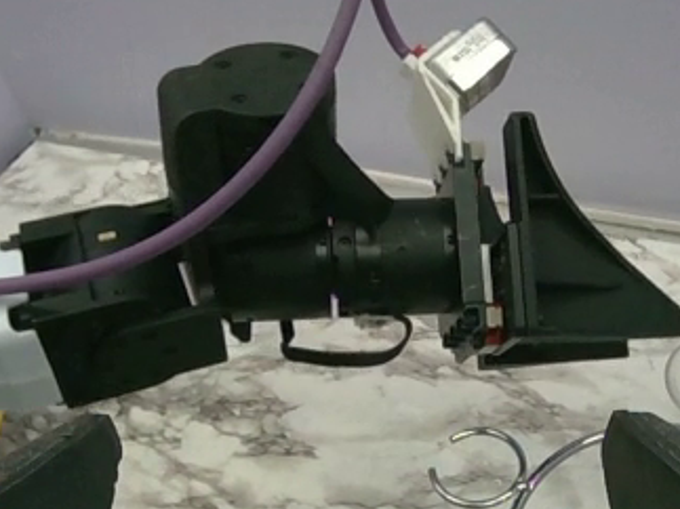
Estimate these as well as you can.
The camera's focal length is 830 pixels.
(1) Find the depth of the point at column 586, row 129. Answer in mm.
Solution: It's about 798 mm away.
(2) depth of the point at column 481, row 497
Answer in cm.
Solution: Looks like 63.0 cm.
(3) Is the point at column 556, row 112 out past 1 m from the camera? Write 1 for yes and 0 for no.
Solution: 0
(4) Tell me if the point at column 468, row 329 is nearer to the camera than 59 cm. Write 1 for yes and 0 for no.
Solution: 1
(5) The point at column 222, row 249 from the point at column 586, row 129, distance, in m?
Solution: Somewhere around 0.546 m.
